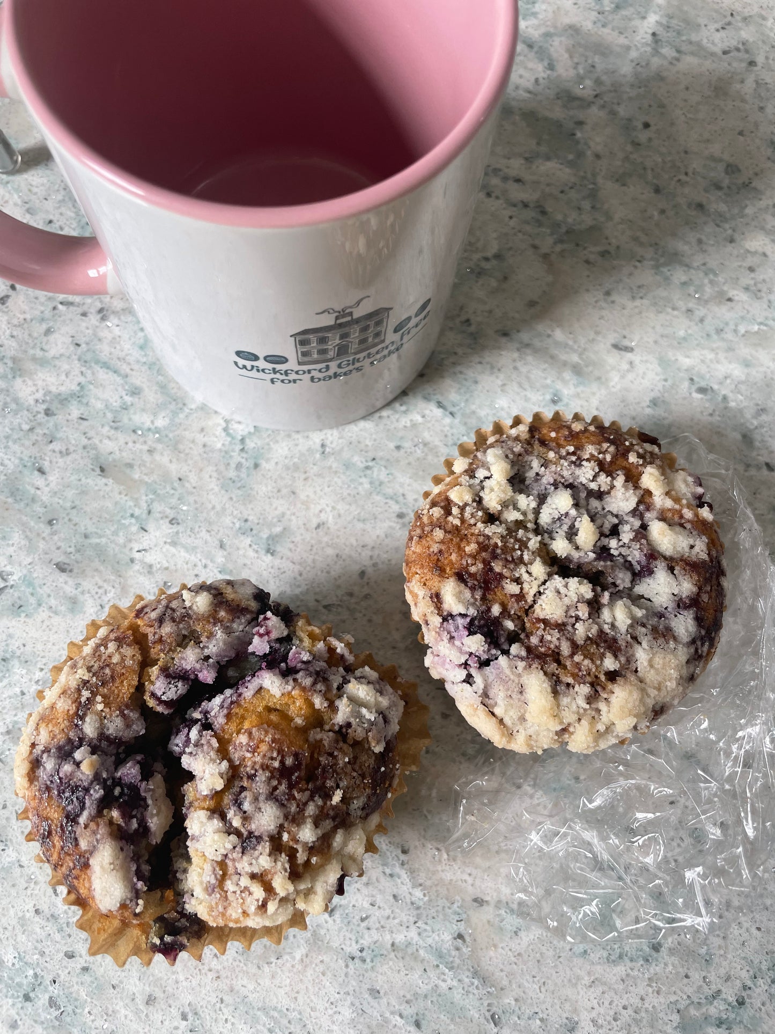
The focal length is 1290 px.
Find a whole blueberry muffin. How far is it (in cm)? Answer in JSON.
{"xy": [214, 766], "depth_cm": 28.8}
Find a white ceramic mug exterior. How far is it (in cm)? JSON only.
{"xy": [289, 291], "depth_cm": 27.5}
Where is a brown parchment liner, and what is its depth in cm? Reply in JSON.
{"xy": [221, 937], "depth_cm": 30.5}
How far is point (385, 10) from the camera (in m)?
0.31
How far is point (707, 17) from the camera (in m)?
0.41
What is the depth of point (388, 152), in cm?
35.0
